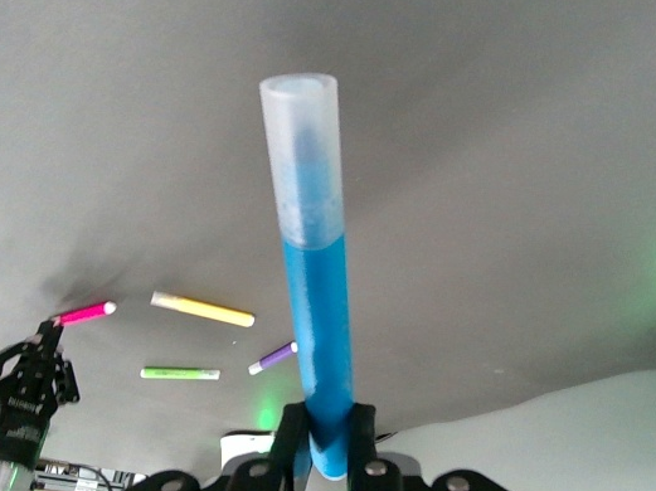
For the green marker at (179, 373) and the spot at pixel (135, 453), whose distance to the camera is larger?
the spot at pixel (135, 453)
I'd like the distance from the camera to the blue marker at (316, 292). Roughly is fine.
around 13 centimetres
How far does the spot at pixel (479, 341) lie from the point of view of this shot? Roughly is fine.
around 70 centimetres
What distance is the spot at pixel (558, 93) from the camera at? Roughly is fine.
around 36 centimetres
